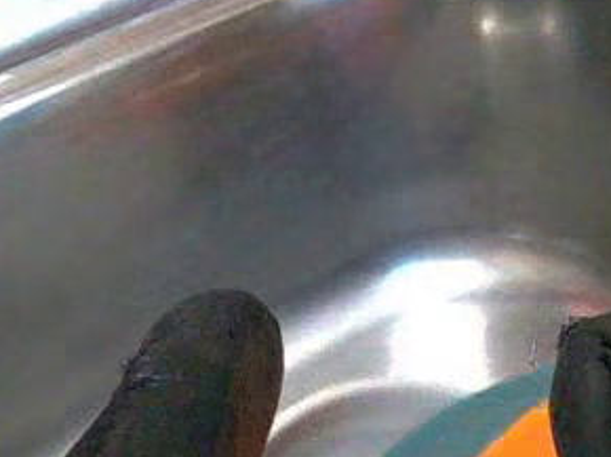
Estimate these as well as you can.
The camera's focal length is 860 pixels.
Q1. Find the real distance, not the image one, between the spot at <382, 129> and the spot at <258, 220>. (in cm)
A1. Around 6.0 cm, point to point.

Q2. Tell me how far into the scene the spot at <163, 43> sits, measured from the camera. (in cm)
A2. The depth is 30.3 cm.

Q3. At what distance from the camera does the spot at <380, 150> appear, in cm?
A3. Close to 34.0 cm.

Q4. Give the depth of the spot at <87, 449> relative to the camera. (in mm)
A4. I'd say 70 mm.

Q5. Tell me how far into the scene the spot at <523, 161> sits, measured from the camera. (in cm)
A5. The spot at <523, 161> sits about 34.0 cm away.

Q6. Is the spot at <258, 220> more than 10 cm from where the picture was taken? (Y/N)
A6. Y

